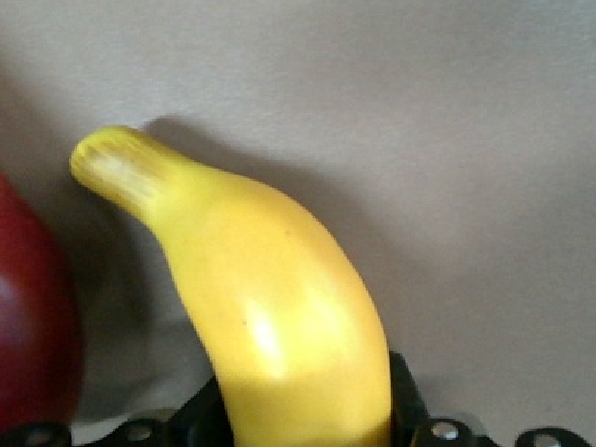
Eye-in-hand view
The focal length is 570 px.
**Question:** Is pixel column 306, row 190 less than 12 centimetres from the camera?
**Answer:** no

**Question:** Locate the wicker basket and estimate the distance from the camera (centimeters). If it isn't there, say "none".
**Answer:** none

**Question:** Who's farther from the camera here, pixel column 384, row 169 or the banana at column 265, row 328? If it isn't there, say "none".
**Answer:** It would be pixel column 384, row 169.

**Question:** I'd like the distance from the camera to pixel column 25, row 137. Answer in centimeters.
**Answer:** Pixel column 25, row 137 sits about 15.6 centimetres away.

